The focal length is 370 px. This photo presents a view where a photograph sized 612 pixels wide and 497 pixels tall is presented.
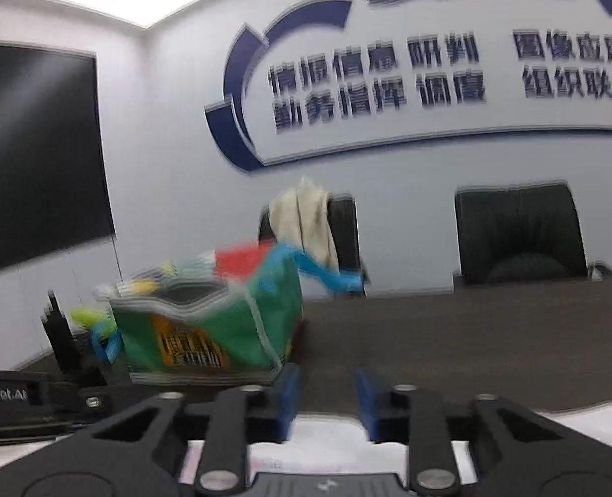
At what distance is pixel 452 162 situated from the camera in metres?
2.093

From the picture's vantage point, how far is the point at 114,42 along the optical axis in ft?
7.740

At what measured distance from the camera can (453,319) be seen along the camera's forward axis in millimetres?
563

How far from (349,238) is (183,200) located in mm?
1651

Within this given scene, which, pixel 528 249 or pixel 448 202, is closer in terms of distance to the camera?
pixel 528 249

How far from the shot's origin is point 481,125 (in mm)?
1987

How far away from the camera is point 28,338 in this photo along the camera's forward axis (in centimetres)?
162.6

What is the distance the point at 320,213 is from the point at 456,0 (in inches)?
67.47

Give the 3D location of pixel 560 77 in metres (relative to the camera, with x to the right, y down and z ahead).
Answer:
(1.543, -1.120, 1.731)

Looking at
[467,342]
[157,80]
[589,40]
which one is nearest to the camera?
[467,342]

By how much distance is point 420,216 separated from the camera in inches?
87.25

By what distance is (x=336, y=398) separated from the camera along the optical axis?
40.7 cm

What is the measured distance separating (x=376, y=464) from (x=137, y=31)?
3465 millimetres

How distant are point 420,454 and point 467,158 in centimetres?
229.0

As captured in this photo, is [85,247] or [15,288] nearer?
[15,288]

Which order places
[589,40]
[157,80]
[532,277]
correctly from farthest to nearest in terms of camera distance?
[157,80] > [589,40] > [532,277]

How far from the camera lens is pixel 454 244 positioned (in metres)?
2.171

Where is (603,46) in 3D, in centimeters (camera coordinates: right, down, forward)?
(187.6, -139.1, 154.8)

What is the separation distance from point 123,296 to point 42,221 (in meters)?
1.864

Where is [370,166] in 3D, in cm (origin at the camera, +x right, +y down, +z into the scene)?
(40.0, -51.8, 226.7)

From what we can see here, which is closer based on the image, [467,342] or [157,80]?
[467,342]

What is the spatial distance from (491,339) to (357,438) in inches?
10.81

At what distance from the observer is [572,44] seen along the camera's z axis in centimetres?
164.2
